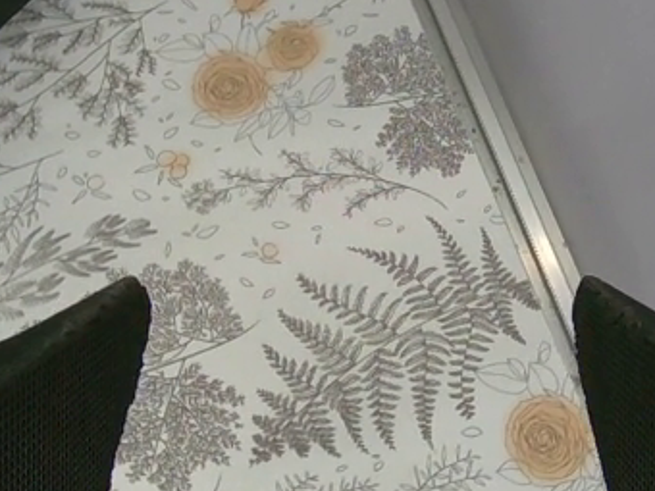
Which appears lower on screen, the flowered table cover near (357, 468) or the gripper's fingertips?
The flowered table cover near (357, 468).
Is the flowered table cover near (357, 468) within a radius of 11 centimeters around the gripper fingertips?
No.
